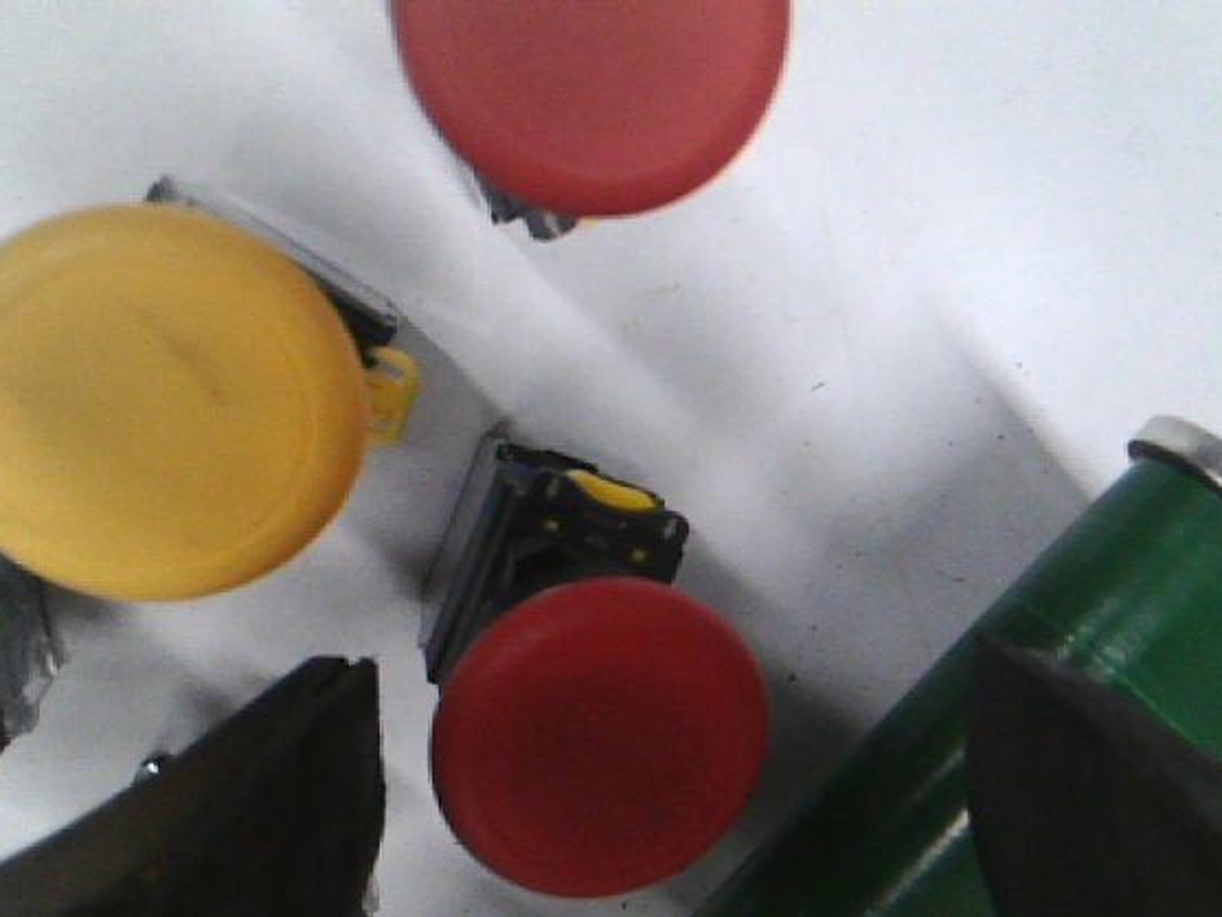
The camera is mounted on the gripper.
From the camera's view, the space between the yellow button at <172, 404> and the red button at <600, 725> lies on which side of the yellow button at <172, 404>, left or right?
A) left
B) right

B

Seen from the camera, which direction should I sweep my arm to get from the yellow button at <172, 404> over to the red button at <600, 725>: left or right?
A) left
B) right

B

